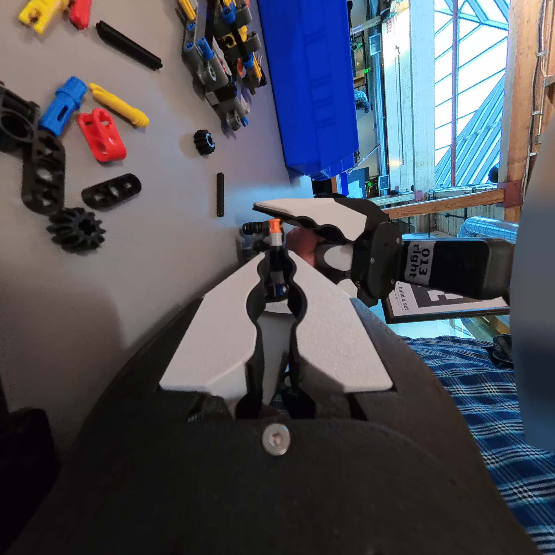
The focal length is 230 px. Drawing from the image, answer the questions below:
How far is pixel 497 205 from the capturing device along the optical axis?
137.04 inches

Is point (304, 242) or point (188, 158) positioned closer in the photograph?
point (188, 158)

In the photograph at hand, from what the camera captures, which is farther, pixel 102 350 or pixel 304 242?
pixel 304 242

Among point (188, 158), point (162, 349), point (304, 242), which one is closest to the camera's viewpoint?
point (162, 349)

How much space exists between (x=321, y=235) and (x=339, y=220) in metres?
0.036

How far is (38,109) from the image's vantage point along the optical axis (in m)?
0.063

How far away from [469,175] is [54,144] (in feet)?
20.380

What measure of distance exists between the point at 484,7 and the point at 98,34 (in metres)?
7.271

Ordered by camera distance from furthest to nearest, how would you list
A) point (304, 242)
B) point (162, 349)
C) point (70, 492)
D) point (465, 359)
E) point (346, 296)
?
1. point (465, 359)
2. point (304, 242)
3. point (346, 296)
4. point (162, 349)
5. point (70, 492)

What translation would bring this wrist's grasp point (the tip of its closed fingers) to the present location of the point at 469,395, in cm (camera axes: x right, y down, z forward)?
(19.3, 13.3, 8.2)

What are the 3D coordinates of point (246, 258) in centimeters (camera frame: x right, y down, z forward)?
(-2.6, -1.6, 19.2)

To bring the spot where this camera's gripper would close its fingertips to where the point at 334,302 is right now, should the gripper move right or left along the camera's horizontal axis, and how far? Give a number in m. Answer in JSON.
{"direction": "right", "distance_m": 0.022}

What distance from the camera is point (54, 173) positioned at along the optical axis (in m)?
0.070

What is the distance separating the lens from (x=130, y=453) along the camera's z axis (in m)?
0.050

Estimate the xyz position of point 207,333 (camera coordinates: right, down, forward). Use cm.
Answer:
(-2.4, 1.9, 7.9)

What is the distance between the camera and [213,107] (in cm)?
16.5

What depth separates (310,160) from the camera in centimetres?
32.9

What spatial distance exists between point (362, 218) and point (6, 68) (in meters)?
0.199

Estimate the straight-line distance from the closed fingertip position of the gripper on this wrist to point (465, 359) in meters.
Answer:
0.287

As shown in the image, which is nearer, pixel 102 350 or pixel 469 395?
pixel 102 350

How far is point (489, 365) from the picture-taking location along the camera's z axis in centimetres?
26.7

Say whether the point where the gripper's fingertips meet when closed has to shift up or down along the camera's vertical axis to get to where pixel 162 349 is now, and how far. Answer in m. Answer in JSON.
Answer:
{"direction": "down", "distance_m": 0.038}

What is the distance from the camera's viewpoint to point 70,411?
0.069m

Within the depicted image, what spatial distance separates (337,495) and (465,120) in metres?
6.810

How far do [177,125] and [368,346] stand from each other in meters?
0.143

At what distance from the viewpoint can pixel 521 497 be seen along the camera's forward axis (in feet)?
0.509

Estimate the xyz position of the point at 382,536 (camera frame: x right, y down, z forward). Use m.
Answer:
(0.017, 0.042, 0.038)
